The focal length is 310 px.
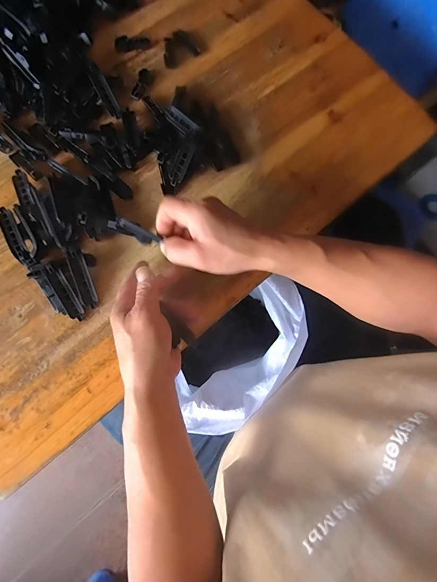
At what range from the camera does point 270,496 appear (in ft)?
0.926

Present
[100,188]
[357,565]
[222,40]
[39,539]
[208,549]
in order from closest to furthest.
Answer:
[357,565], [208,549], [100,188], [222,40], [39,539]

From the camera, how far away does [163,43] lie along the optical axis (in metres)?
0.475

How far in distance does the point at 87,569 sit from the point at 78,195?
1173mm

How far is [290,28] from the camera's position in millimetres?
502

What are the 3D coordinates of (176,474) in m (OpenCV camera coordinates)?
(-0.040, 0.175, 0.298)

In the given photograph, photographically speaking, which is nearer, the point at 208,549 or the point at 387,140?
the point at 208,549

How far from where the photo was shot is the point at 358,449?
0.254 m

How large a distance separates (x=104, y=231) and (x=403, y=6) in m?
0.804

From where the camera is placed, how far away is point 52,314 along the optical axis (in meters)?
0.375

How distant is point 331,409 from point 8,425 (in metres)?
0.348

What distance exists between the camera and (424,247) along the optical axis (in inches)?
34.82

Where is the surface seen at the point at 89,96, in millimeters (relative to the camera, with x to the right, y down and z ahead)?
(-178, -268, 433)

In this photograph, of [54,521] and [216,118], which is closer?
[216,118]

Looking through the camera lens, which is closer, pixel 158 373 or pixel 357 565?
pixel 357 565

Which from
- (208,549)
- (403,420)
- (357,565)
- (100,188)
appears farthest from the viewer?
(100,188)

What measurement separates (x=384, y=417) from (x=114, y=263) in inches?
13.05

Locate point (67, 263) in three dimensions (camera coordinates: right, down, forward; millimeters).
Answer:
(-178, -32, 369)

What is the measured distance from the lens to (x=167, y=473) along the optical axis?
29.2cm

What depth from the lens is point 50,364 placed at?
364mm

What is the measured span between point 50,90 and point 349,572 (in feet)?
1.901

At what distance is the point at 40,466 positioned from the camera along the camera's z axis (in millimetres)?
342

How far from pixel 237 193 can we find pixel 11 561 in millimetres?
1321
